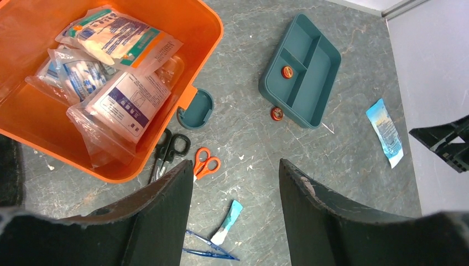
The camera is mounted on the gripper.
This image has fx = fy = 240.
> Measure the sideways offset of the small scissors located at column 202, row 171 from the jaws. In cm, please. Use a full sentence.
The lateral move that lines the hand up with the small scissors located at column 202, row 171 is 5.3cm to the left.
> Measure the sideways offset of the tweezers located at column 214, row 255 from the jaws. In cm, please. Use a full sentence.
The lateral move that lines the hand up with the tweezers located at column 214, row 255 is 3.5cm to the left.
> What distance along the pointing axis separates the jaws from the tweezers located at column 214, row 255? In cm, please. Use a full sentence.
The fingertips would come level with the tweezers located at column 214, row 255 after a forward move of 0.9cm.
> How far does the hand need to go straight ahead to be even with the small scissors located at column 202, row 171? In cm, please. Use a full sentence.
The fingertips would come level with the small scissors located at column 202, row 171 after a forward move of 11.3cm.
